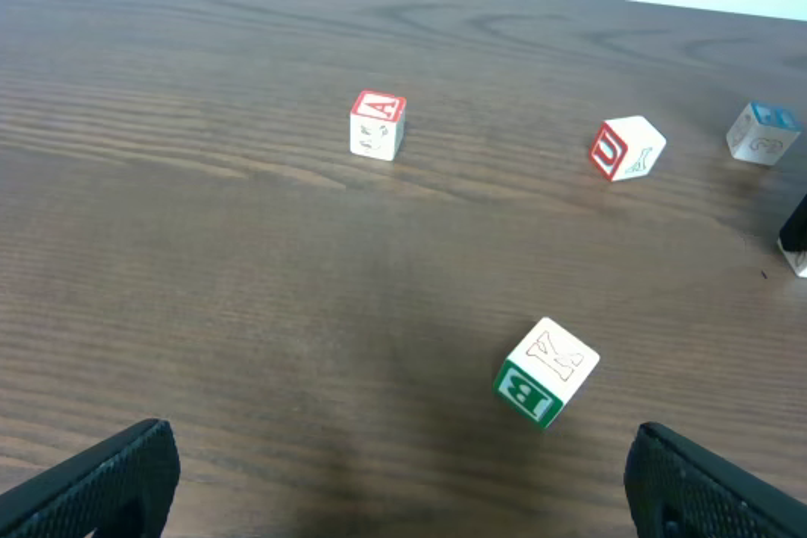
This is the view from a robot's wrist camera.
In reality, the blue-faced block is 4.1 cm wide.
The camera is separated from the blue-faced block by 34.1 cm.
